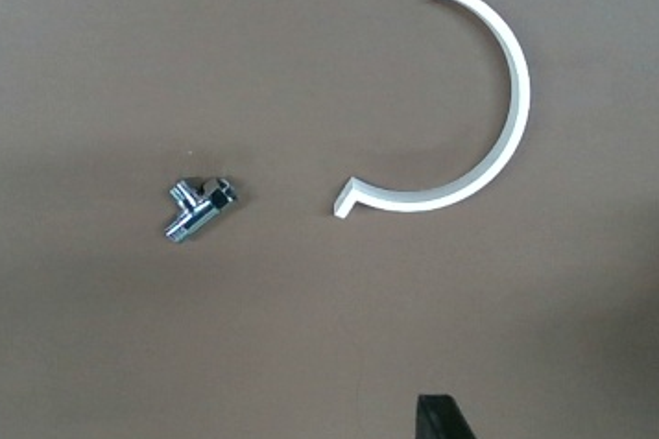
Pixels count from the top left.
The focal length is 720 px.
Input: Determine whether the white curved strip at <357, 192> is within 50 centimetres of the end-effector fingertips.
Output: yes
